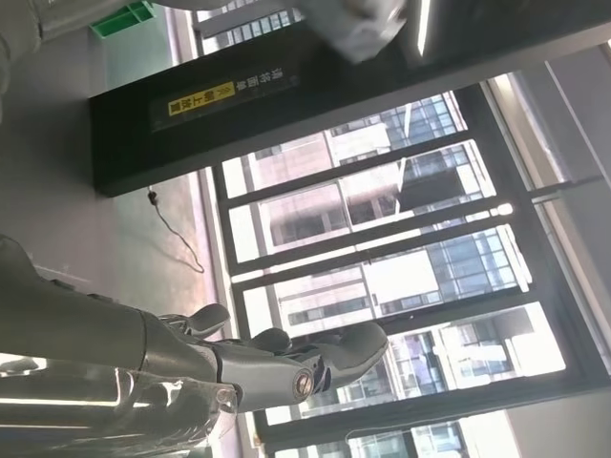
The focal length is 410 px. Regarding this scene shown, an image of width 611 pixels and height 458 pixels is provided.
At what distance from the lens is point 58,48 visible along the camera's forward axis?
534 mm

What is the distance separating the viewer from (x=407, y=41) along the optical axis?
49.5 cm

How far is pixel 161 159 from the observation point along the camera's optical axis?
0.515 meters

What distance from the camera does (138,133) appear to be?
53.5 cm

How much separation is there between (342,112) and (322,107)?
2.5cm

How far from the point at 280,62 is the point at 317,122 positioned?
0.096 m

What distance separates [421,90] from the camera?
489 mm

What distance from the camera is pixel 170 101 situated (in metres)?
0.538

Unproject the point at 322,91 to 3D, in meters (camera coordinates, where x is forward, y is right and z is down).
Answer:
(0.497, 0.019, -0.165)

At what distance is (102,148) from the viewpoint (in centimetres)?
54.2

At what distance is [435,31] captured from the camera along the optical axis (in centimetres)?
49.4

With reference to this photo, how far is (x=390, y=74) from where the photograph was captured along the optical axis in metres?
0.488

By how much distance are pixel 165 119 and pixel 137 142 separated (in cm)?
4.8

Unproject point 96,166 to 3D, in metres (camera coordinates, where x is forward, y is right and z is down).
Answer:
(0.536, -0.282, -0.085)

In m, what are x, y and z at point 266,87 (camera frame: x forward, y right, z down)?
(0.514, -0.049, -0.177)
